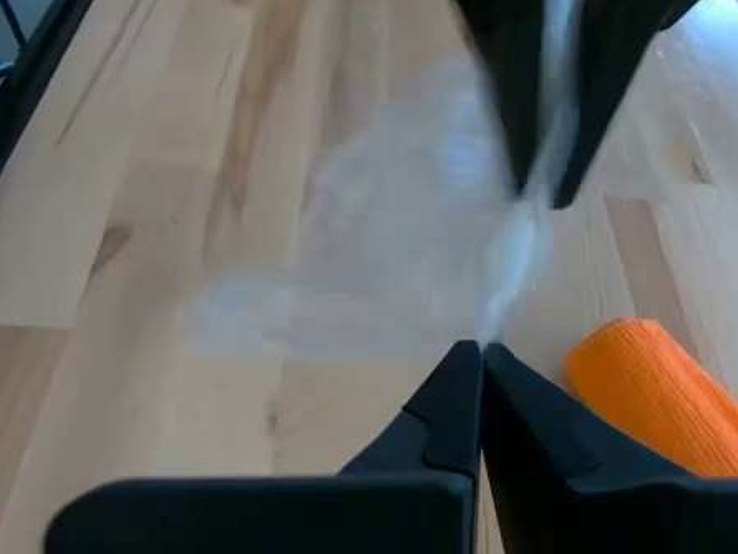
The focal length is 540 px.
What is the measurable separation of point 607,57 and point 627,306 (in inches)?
7.43

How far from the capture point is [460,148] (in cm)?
32.0

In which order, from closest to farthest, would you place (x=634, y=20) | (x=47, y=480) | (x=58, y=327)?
(x=634, y=20)
(x=47, y=480)
(x=58, y=327)

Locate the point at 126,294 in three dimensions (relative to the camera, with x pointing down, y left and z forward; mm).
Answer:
(7, 104, 245)

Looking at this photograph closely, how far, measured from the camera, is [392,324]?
250 millimetres

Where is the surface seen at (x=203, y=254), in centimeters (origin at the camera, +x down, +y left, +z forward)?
(-1.1, 7.6, 26.0)

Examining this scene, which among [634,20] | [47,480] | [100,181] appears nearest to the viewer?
[634,20]

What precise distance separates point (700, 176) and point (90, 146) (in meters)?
0.362

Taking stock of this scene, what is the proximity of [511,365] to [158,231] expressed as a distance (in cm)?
21.7

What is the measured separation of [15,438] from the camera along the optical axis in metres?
0.209

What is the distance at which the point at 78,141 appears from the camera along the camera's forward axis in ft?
0.949

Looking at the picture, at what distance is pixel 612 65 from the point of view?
0.371ft

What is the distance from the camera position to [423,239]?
0.279 meters

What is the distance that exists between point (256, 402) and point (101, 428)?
0.056m

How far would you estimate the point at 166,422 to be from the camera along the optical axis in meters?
0.217

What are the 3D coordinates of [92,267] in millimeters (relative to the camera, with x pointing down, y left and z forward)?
(-4, 121, 251)

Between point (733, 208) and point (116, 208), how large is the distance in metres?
0.358

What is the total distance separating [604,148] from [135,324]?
0.289m

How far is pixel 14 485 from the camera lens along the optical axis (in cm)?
20.1

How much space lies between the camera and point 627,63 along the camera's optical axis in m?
0.113

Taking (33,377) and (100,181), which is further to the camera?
(100,181)

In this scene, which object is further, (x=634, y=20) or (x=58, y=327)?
(x=58, y=327)
